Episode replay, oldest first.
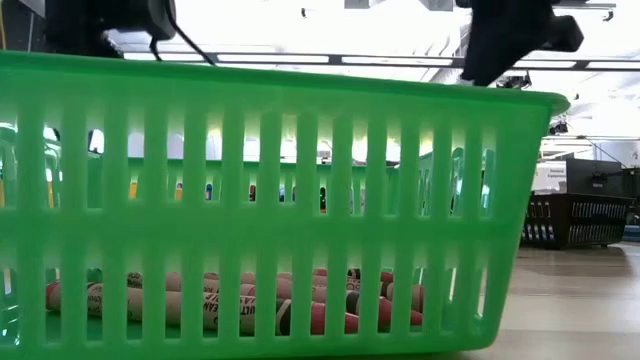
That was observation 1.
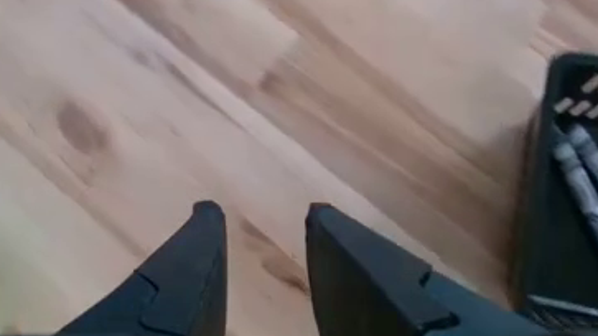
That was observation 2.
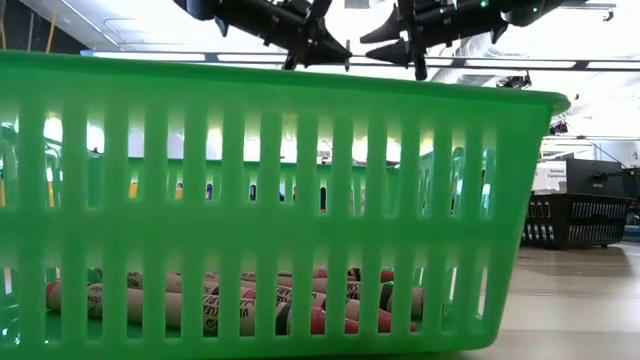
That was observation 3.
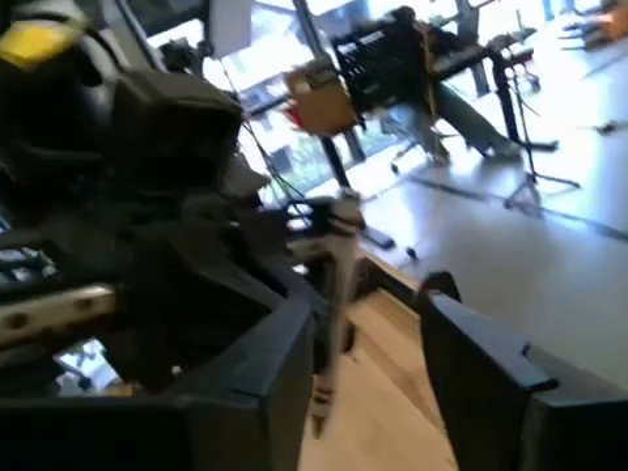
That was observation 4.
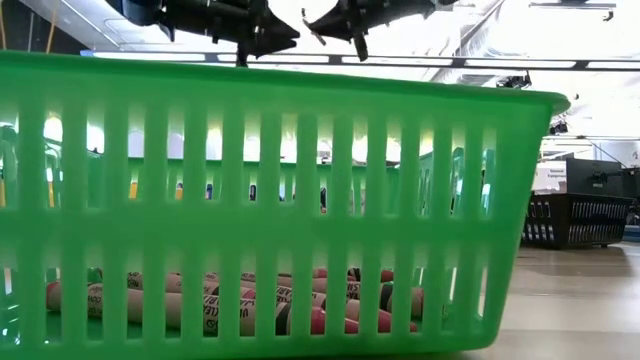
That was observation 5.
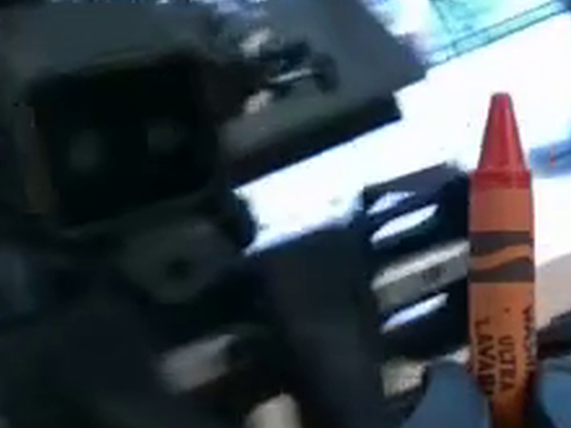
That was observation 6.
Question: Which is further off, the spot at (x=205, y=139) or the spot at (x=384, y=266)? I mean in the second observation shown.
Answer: the spot at (x=205, y=139)

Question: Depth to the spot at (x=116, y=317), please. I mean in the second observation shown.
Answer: around 0.060 meters

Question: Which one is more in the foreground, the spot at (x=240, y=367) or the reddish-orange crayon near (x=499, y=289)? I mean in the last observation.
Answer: the reddish-orange crayon near (x=499, y=289)

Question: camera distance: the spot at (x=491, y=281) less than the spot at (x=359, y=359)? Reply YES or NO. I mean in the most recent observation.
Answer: YES

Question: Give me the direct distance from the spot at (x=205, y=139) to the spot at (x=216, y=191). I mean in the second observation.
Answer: around 0.027 meters

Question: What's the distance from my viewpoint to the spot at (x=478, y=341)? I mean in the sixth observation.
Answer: around 0.096 meters

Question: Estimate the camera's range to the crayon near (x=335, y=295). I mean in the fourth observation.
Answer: around 0.140 meters

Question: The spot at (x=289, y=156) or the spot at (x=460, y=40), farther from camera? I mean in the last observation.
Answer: the spot at (x=460, y=40)

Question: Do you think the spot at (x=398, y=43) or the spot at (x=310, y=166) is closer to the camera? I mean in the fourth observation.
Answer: the spot at (x=398, y=43)

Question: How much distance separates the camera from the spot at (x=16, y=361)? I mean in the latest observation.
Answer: around 0.174 meters

